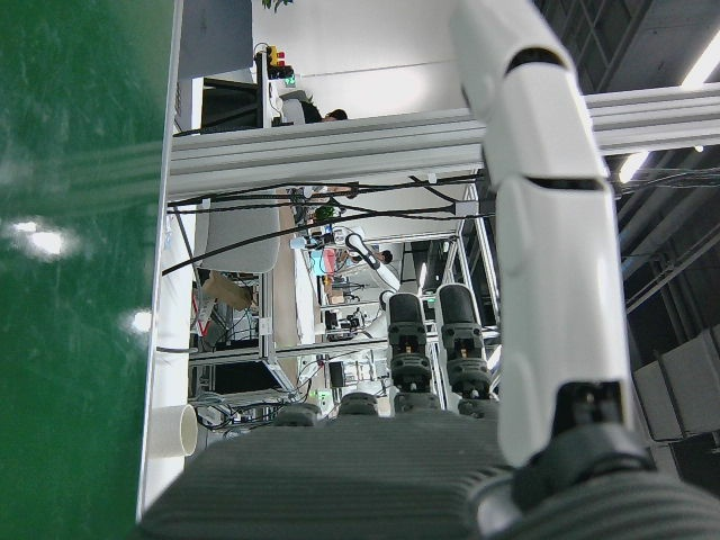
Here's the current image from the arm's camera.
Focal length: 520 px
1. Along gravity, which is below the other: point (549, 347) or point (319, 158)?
point (319, 158)
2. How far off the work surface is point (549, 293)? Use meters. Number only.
0.152
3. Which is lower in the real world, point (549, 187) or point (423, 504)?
point (423, 504)
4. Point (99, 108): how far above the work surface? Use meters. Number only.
0.000
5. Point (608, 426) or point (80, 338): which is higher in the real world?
point (608, 426)
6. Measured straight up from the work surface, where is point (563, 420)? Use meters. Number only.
0.152
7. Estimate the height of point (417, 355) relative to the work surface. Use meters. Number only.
0.147
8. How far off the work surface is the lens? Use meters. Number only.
0.122
